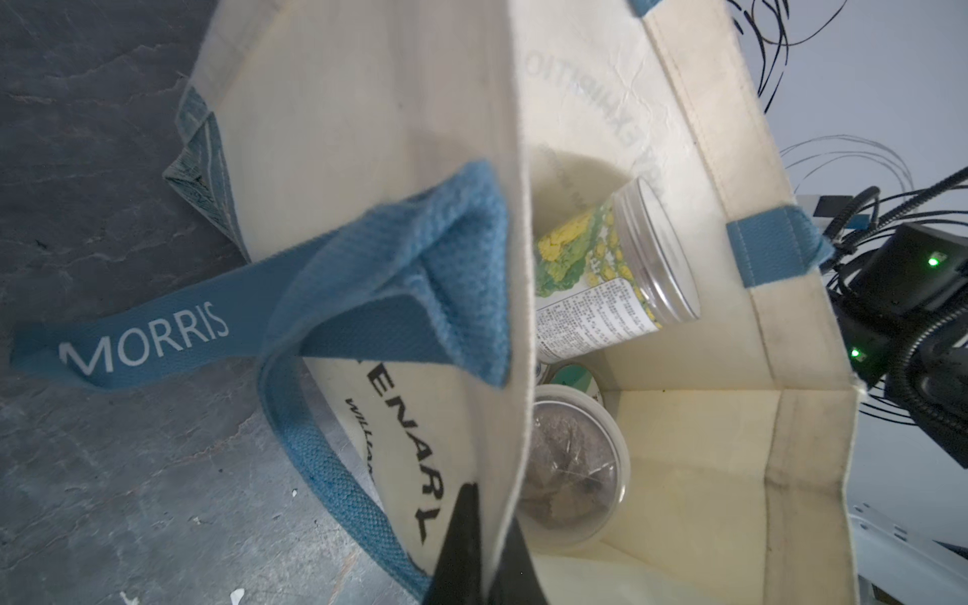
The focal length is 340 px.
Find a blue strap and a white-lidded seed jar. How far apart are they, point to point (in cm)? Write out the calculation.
Blue strap: at (778, 242), depth: about 18.8 cm
White-lidded seed jar: at (613, 276), depth: about 17.5 cm
Difference in the image plane: about 9.9 cm
Depth difference = 18.8 - 17.5 = 1.3 cm
Distance = sqrt(difference in the image plane^2 + depth difference^2) = sqrt(9.9^2 + 1.3^2) = 10.0 cm
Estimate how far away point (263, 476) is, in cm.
21.6
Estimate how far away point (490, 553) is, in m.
0.07
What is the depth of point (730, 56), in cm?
16.7
